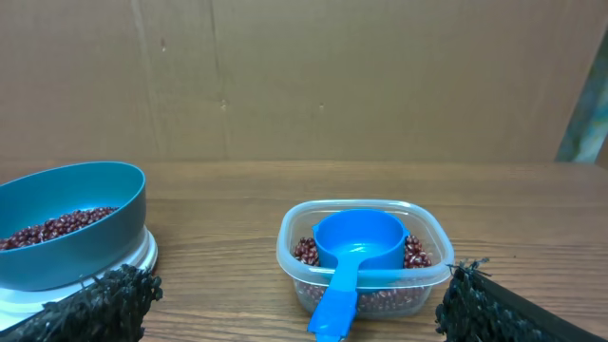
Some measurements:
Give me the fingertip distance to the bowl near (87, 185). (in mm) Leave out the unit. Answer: 394
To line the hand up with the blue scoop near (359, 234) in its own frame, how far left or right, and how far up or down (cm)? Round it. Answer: right 6 and down 13
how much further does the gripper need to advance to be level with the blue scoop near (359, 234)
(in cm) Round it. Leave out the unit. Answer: 20
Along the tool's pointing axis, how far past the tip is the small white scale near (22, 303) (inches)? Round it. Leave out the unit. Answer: 5
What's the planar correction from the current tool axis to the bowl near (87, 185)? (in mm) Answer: left 270 and down 107
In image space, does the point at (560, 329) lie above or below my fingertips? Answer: below
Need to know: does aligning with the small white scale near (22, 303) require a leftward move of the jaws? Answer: yes
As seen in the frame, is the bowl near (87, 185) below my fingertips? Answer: no
